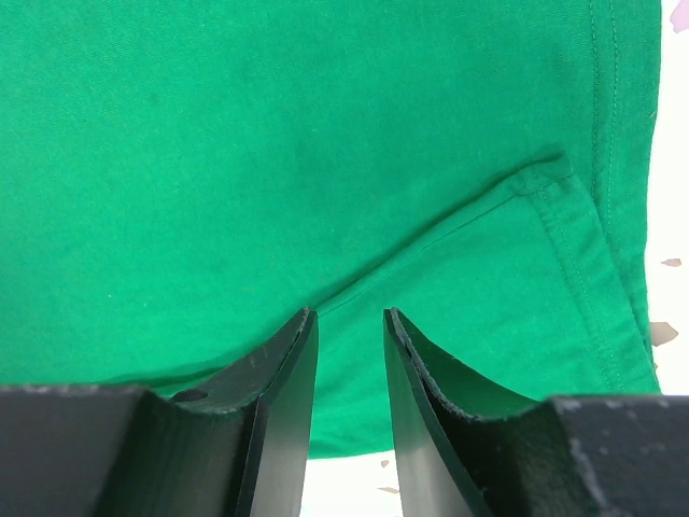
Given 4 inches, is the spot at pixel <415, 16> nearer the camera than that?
no
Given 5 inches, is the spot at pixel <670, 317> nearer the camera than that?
no
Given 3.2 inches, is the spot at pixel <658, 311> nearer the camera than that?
no
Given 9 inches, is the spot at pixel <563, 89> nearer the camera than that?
yes
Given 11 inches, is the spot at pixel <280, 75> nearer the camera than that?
yes
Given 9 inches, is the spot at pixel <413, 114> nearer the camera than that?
yes
